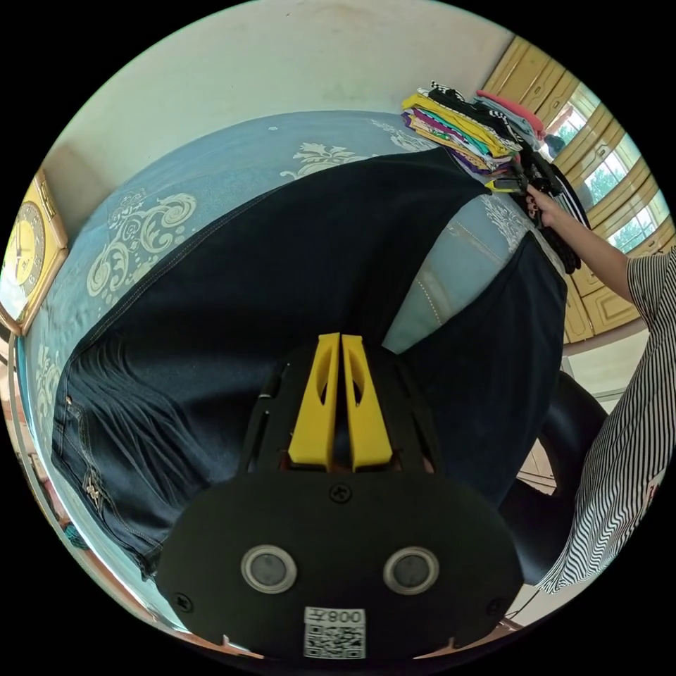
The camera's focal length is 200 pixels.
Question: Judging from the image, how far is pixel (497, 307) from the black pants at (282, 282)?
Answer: ~370 mm.

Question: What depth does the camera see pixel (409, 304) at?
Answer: ~273 mm.

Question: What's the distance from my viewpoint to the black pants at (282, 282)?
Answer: ~251 mm.

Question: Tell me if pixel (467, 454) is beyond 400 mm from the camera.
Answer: Nope.

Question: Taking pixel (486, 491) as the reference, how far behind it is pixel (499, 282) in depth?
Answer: ~106 mm.

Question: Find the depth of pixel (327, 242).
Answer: ~283 mm.

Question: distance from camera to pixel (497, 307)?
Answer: ~292 mm.

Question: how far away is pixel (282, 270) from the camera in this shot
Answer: ~254 mm.

